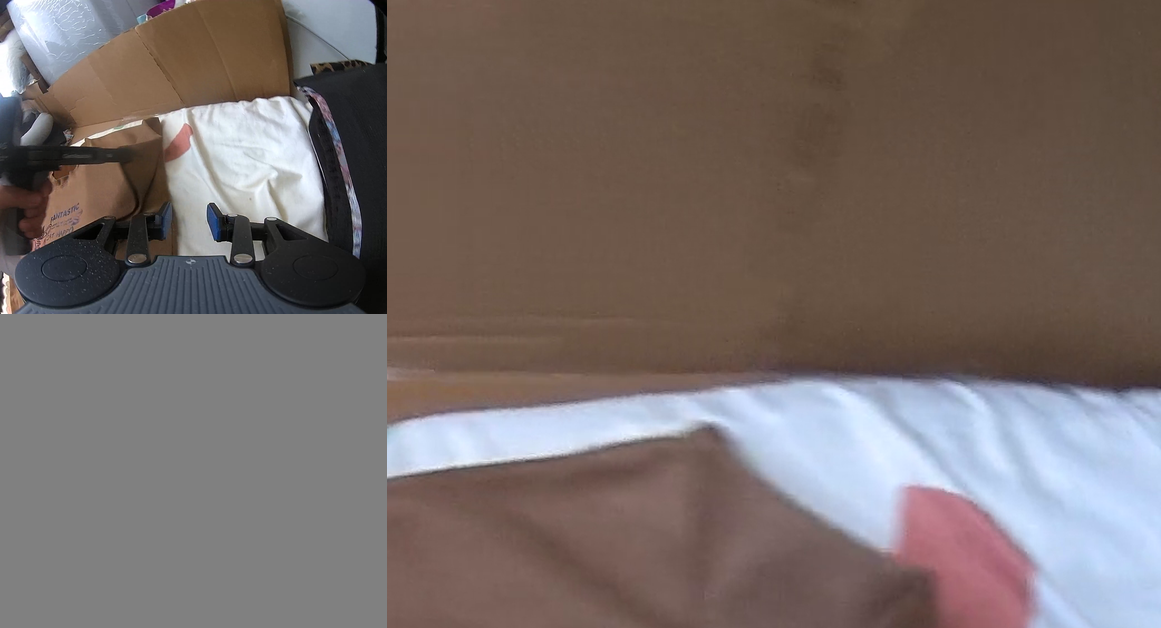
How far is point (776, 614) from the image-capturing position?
214 millimetres

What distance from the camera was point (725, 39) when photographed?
0.911 ft

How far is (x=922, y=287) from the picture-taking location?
31.8cm

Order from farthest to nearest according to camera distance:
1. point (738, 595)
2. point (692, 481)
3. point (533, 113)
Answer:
1. point (533, 113)
2. point (692, 481)
3. point (738, 595)

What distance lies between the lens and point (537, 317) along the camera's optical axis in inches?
12.71

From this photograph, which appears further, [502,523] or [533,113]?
[533,113]

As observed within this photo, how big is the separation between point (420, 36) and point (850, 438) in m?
0.210

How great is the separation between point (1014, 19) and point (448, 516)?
8.73 inches

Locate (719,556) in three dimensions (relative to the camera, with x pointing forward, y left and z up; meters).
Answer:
(0.227, 0.016, -0.068)

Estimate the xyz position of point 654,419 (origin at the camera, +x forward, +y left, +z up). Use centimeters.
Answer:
(28.5, 4.2, -3.6)

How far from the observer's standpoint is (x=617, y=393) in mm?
316

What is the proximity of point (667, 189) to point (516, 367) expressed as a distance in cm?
9.6

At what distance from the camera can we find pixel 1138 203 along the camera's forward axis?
290 millimetres

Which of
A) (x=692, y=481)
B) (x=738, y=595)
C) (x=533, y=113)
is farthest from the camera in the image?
(x=533, y=113)

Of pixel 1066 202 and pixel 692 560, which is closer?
pixel 692 560

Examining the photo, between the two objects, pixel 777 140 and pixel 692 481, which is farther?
pixel 777 140

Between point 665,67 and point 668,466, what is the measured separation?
0.137 m

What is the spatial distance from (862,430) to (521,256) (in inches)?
5.76

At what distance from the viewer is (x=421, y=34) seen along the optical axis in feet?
0.861

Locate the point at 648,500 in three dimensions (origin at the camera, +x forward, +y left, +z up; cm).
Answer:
(24.0, 3.7, -5.4)

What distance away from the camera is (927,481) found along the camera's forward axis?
273mm

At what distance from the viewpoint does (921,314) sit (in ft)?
1.068

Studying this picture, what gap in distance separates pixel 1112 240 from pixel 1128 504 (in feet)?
0.332
